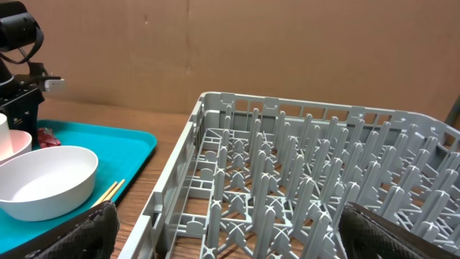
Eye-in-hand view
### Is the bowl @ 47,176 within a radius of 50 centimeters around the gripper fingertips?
yes

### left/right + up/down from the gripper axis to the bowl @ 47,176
left: 27.2 centimeters and down: 13.8 centimeters

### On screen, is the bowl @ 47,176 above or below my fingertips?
above

